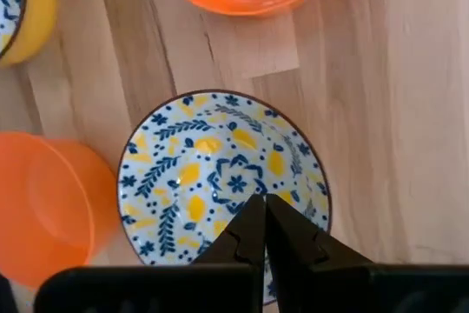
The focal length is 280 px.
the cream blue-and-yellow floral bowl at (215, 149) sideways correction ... 0.028 m to the left
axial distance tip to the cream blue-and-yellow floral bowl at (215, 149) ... 0.084 m
